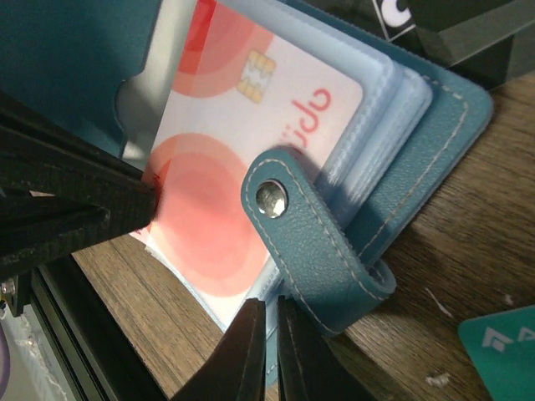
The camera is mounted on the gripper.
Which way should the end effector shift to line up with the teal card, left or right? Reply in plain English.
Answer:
Pretty sure it's right.
